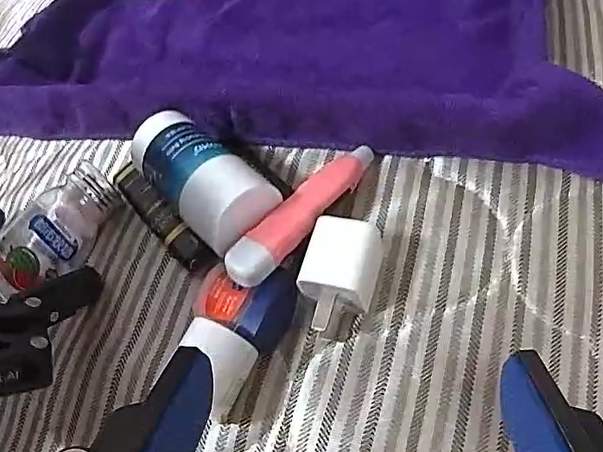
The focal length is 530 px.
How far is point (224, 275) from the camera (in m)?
0.206
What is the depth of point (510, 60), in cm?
26.5
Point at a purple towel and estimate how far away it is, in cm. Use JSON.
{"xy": [310, 28], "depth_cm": 30.2}
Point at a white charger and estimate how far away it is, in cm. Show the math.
Position in the image: (339, 273)
Edge pixels: (323, 333), (352, 219)
Span in pixels = √((352 − 323)² + (333 − 219)²) = 118 px
Actual span ≈ 4.7 cm
Distance = focal length × actual span ÷ span in pixels = 530 × 4.7 ÷ 118 = 21.1 cm
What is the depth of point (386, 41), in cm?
28.6
